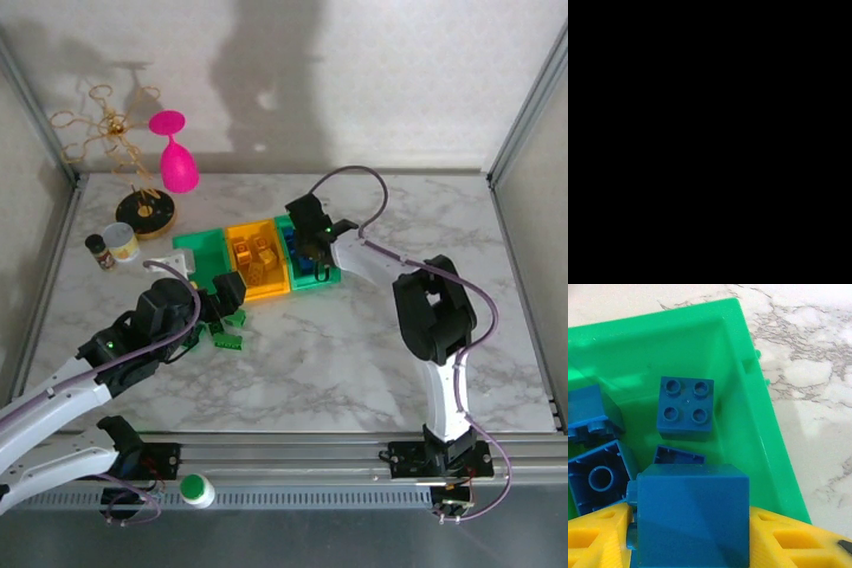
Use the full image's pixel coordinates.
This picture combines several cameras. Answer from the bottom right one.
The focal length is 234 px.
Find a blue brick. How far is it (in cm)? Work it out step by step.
Location: (691, 511)
Endpoints: (637, 516), (748, 516)
Size in pixels = 748 − 637 = 111 px
Actual size ≈ 3.7 cm
Depth = focal length × actual size / size in pixels = 234 × 3.7 / 111 = 7.8 cm
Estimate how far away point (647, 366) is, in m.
0.129
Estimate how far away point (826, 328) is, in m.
0.192
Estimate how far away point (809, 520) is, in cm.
8.8
